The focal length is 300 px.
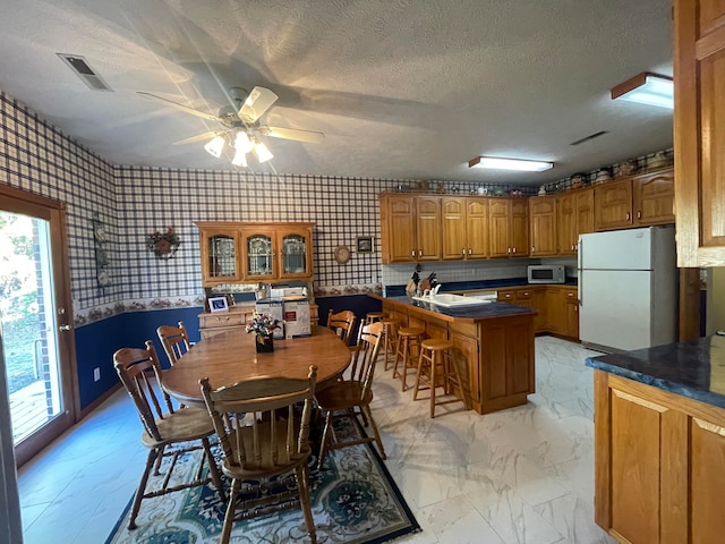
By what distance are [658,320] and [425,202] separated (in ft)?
10.6

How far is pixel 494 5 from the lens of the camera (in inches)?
59.1

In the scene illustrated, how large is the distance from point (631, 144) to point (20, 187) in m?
6.01

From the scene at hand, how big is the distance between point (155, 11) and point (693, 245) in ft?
8.29

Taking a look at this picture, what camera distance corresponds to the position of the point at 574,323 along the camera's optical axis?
181 inches

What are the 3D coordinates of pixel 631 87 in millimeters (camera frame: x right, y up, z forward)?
(1960, 1341, 2189)

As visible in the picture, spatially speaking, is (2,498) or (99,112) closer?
(2,498)

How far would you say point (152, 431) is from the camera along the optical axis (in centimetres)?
163

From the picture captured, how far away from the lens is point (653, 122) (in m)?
2.97

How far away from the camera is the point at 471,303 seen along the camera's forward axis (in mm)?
3334

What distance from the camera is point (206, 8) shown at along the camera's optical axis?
1.46 m

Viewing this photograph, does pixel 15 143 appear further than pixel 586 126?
No

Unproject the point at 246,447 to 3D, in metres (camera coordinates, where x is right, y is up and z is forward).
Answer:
(-0.61, -0.92, 1.59)

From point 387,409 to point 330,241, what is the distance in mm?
2614

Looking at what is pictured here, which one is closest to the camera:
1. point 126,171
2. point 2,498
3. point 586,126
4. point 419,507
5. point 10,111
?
point 2,498

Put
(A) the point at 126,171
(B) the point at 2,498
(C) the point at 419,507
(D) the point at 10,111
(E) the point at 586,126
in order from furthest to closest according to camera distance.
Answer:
(A) the point at 126,171 → (E) the point at 586,126 → (D) the point at 10,111 → (C) the point at 419,507 → (B) the point at 2,498

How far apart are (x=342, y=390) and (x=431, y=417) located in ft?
3.12

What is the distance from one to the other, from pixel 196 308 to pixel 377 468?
10.6ft

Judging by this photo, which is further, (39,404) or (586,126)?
(586,126)

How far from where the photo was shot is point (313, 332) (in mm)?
2680

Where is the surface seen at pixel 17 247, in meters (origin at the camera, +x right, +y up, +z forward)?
(-2.69, 0.19, 2.34)

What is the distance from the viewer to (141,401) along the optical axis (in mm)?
1568

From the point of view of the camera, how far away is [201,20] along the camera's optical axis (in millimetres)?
1529
